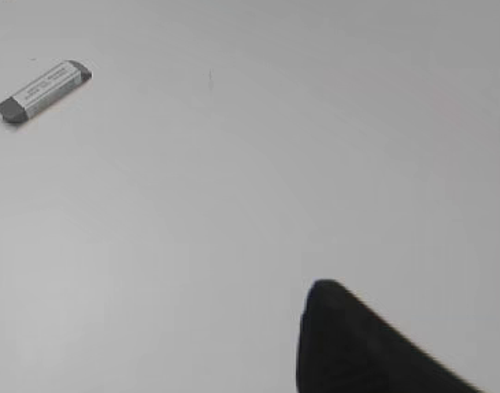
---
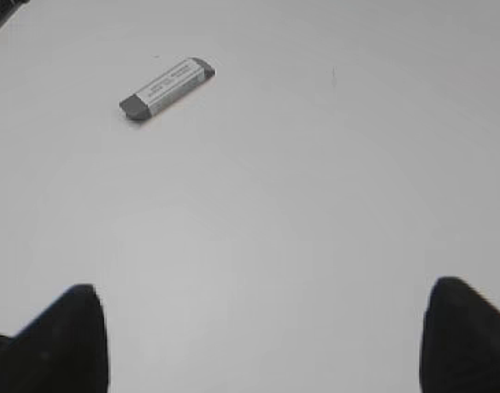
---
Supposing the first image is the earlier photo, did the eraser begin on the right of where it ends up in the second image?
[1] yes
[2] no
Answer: 2
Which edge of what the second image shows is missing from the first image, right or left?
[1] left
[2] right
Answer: 1
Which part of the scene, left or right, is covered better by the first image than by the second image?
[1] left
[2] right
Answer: 2
